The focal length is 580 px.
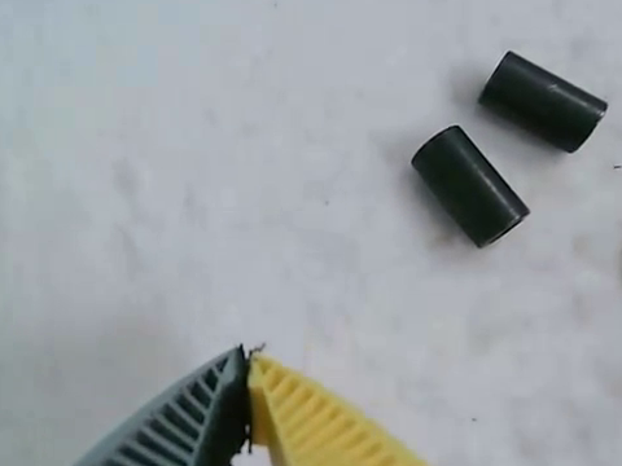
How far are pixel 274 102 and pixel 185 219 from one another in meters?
0.050

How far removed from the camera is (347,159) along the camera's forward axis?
0.195 metres

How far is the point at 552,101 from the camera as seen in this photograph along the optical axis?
0.608 ft

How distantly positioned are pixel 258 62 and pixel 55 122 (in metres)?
0.072

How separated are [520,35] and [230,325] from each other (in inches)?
5.54

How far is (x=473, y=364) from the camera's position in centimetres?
17.2

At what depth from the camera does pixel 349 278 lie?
7.12 inches

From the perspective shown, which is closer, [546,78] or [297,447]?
[297,447]

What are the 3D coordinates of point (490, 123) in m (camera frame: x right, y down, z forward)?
(0.059, -0.036, 0.197)

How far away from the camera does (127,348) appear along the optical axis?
6.89 inches

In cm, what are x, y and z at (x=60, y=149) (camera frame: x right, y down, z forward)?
(-8.4, -2.8, 19.5)

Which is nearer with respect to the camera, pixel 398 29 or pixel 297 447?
pixel 297 447

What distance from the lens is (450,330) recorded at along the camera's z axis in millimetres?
175

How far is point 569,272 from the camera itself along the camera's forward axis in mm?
181

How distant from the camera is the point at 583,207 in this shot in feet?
0.614

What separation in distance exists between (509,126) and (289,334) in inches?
3.90

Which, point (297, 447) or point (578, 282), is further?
point (578, 282)

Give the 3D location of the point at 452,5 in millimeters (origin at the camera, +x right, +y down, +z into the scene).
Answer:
(50, -80, 214)

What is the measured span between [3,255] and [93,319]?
3.7cm

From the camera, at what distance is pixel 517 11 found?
8.36 inches

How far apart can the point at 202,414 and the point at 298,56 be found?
138 millimetres
